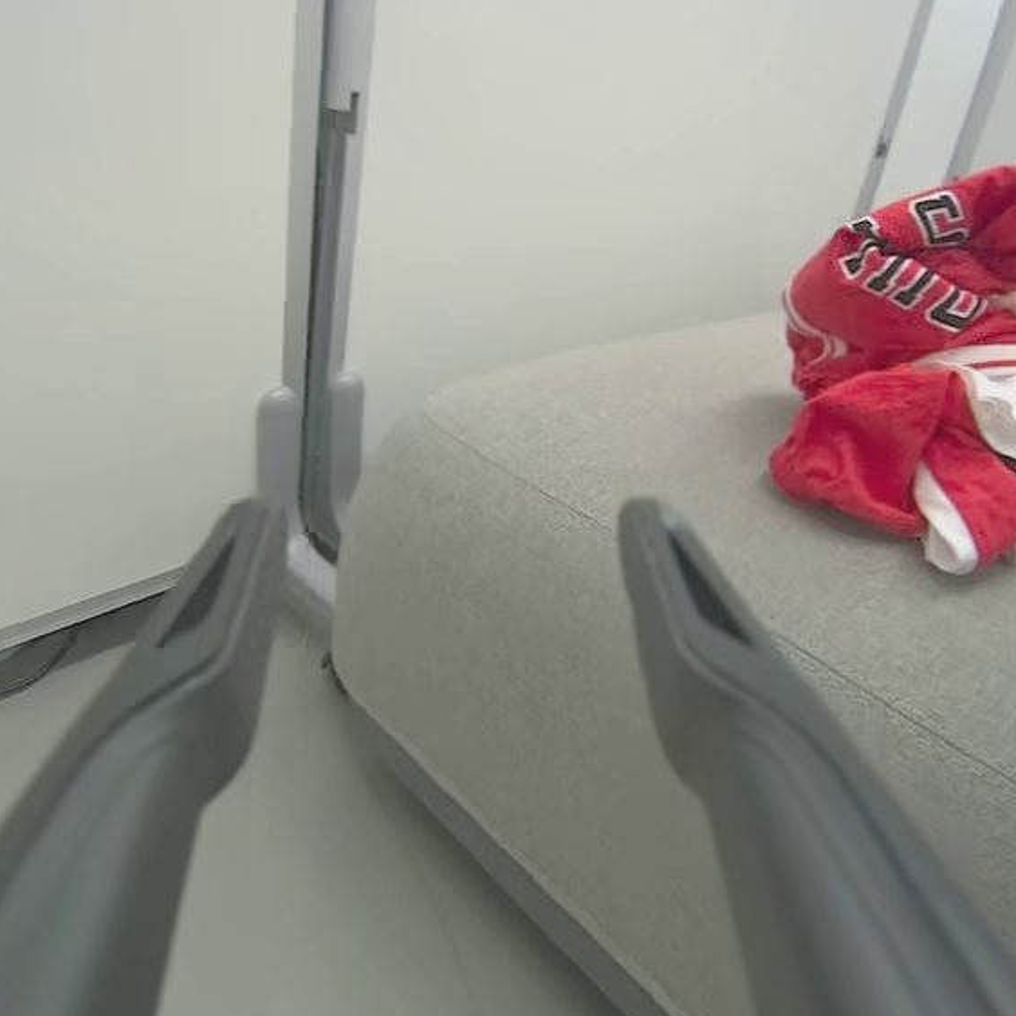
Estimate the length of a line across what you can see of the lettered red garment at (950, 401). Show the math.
True size ~ 18.1 cm
Edges: (882, 208), (1004, 554)
Apparent size = sqrt((1004 - 882)**2 + (554 - 208)**2) = 367 px
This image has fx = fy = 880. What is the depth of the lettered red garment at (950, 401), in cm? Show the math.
Distance from the camera = focal length * true size / apparent size = 880 * 18.1 / 367 = 43.4 cm
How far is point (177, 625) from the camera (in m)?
0.084
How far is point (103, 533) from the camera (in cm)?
76.4
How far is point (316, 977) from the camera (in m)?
0.581
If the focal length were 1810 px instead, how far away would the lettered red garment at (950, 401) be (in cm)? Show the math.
Distance from the camera = focal length * true size / apparent size = 1810 * 18.1 / 367 = 89.3 cm
